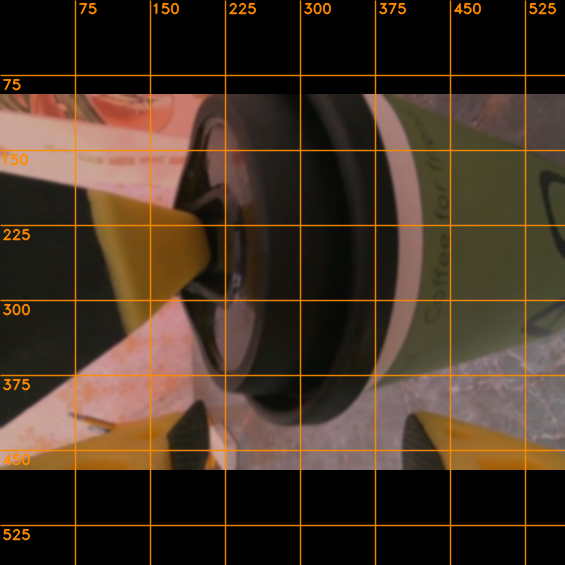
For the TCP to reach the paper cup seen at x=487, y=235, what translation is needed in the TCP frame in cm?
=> Should be 4.1 centimetres right, 4.0 centimetres up and 1.7 centimetres forward.
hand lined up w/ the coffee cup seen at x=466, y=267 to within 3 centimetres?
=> no
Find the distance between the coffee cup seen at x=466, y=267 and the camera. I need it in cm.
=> 8.8 centimetres from the camera.
